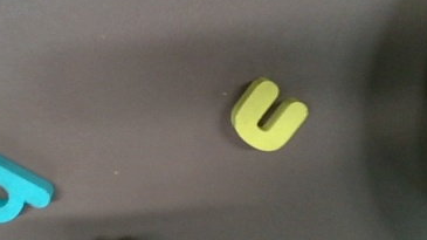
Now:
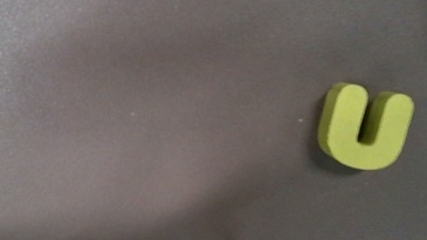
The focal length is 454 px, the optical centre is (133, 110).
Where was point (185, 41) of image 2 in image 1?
[163, 0]
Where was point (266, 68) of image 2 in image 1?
[214, 45]
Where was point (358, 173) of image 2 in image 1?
[250, 150]
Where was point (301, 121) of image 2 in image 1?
[224, 95]
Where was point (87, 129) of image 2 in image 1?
[63, 37]
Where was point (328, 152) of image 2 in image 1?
[234, 126]
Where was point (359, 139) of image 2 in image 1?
[259, 124]
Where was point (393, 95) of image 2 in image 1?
[296, 101]
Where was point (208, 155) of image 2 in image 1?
[147, 93]
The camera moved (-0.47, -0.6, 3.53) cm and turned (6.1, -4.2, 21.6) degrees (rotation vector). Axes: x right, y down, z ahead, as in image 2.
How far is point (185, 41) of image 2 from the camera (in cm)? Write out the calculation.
In image 1: (163, 0)
Lens distortion: small
Corrected for the turn = (163, 0) rotated by (-6.1, 4.2, -21.6) degrees = (162, 39)
Shift in x = 162 - 185 = -23 px
Pixels from centre = 162 - 133 = 29 px
Depth = (focal length × move right - pixels from centre × move ahead) / shift = (454 × (-0.47) - 29 × 3.53) / (-23) = (-213.38 - 102.37) / (-23) = -315.75 / (-23) = 13.7 cm
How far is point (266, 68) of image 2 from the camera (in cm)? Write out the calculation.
In image 1: (214, 45)
Lens distortion: small
Corrected for the turn = (214, 45) rotated by (-6.1, 4.2, -21.6) degrees = (226, 61)
Shift in x = 226 - 266 = -40 px
Pixels from centre = 226 - 133 = 93 px
Depth = (focal length × move right - pixels from centre × move ahead) / shift = (454 × (-0.47) - 93 × 3.53) / (-40) = (-213.38 - 328.29) / (-40) = -541.67 / (-40) = 13.5 cm
